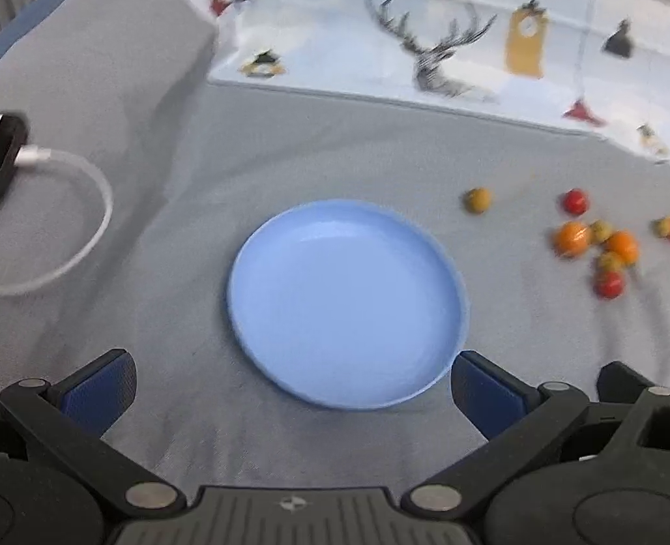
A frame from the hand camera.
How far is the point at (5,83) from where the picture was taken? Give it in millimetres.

275

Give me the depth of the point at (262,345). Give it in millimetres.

372

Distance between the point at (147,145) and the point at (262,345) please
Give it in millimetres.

195

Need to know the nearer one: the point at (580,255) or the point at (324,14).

point at (580,255)

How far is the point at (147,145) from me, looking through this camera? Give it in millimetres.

382

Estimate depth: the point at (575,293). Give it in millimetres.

459

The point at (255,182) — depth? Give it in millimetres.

480

